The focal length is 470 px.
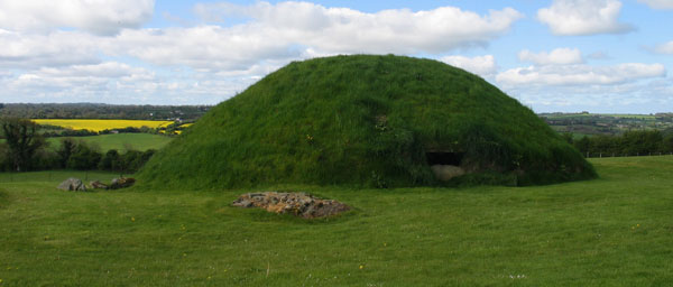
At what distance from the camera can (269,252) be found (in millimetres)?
10391

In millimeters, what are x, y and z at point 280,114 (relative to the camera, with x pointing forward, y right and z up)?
(22891, -2721, 1402)

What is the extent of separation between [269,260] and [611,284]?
6162 millimetres

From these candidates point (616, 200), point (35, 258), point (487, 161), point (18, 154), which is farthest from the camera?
point (18, 154)

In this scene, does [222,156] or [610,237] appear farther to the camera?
[222,156]

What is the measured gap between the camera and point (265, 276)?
859 cm

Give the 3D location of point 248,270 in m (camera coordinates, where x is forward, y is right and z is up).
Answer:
(8.98, -1.69, -2.45)

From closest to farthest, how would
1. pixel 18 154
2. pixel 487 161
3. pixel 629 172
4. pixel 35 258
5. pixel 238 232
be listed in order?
1. pixel 35 258
2. pixel 238 232
3. pixel 487 161
4. pixel 629 172
5. pixel 18 154

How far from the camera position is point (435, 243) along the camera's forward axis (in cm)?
1079

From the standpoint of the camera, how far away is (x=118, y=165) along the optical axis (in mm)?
41844

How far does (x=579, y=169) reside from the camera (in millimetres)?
22469

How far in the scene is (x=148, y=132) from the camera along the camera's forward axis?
66.3 m

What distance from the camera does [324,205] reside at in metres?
14.7

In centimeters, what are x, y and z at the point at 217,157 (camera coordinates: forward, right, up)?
(2116, -541, -64)

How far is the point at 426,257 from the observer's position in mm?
9688

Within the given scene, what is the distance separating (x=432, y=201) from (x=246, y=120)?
11.0 m

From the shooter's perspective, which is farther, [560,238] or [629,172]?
[629,172]

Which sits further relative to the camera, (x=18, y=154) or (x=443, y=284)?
(x=18, y=154)

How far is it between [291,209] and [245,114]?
10756mm

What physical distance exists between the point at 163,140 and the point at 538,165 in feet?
160

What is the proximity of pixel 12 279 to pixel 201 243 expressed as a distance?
3.99m

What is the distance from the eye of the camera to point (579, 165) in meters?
22.6

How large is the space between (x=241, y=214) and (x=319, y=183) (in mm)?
5561
